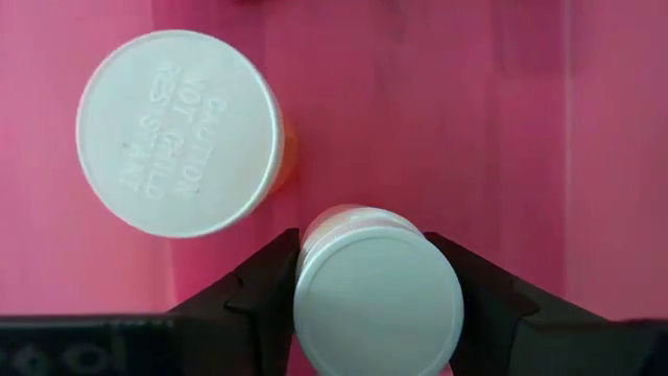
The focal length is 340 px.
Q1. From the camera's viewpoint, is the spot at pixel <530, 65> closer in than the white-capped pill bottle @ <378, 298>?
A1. no

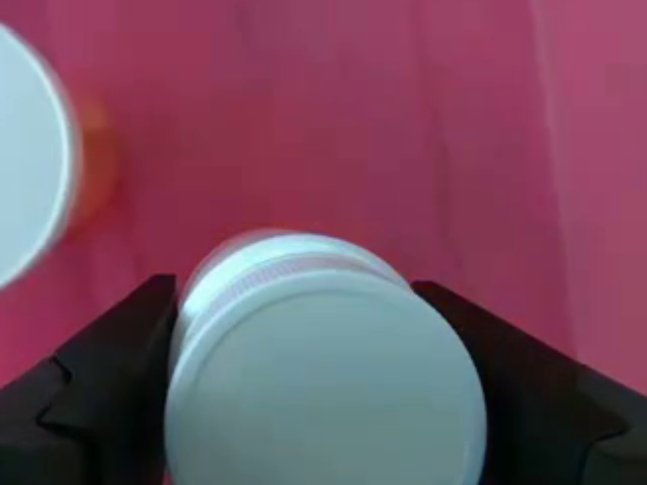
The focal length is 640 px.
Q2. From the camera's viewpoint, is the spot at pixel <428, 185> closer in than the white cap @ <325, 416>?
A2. no

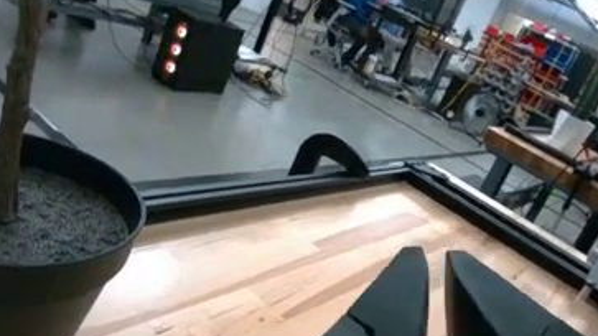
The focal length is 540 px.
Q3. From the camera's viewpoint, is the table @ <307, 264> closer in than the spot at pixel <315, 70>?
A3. yes

